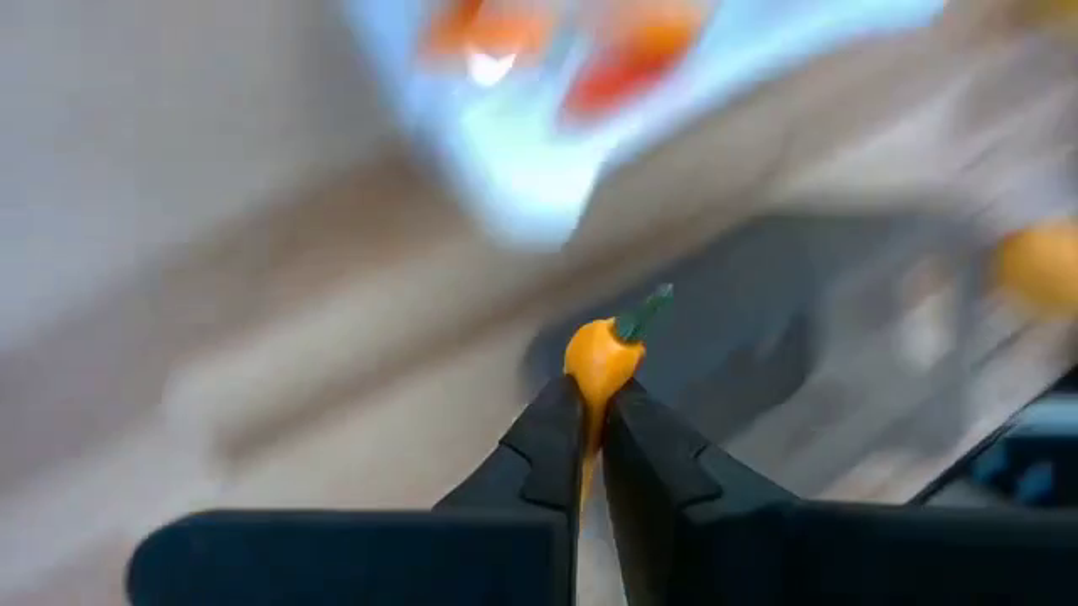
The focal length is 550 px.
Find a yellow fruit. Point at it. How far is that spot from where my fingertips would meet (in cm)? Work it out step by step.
Where the fingertips would meet: at (593, 403), depth ≈ 11.0 cm
Yellow fruit: at (1038, 251), depth ≈ 36.2 cm
Ahead = object depth − fingertip depth = 36.2 − 11.0 = 25.2 cm
Right of the fingertips ≈ 32.3 cm
Down from the fingertips ≈ -5.7 cm
Total distance = √(ahead² + right² + down²) = √(25.2² + 32.3² + (-5.7)²) = 41.4 cm
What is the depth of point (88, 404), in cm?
17.8
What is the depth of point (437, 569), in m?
0.04
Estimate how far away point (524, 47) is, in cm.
19.9
